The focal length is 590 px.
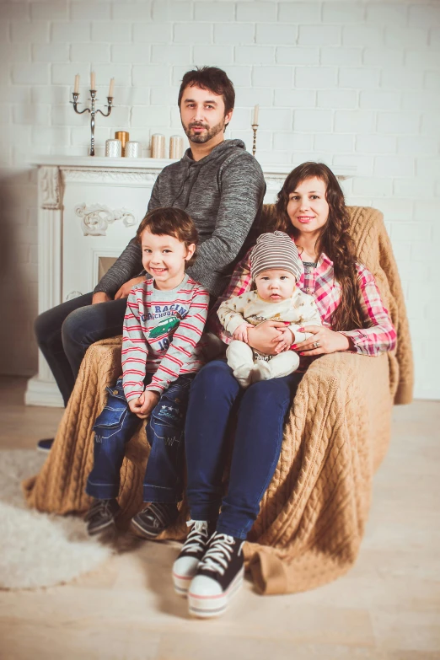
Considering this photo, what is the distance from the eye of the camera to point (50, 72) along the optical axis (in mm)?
2959

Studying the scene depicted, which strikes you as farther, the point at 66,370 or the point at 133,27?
the point at 133,27

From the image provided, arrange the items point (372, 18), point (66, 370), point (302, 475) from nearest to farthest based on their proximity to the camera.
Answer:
1. point (302, 475)
2. point (66, 370)
3. point (372, 18)

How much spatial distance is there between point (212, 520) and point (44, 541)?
433 mm

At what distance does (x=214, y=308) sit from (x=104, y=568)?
791 mm

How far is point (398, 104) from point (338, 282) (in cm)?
154

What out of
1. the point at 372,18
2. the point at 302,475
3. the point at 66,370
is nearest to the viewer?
the point at 302,475

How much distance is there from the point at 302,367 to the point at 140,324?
0.47m

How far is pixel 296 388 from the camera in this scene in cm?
155

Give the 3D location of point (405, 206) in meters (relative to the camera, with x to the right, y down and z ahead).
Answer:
(0.92, -0.61, 2.94)

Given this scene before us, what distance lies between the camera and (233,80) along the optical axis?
9.48 feet

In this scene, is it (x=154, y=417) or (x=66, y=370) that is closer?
(x=154, y=417)

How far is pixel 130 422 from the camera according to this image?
1567mm

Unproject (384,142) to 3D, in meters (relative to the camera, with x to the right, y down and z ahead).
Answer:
(0.81, -0.92, 2.89)

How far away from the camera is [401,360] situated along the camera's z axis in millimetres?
2146

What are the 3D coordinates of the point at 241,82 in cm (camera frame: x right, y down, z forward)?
(10, -121, 288)

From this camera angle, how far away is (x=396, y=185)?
2.92 meters

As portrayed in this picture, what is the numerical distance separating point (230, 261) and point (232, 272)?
0.12m

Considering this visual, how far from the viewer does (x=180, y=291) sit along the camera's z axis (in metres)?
1.69

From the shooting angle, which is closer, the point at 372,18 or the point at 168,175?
the point at 168,175

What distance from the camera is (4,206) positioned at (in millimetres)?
3098

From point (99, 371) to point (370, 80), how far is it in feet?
6.84

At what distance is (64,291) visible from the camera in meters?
2.79
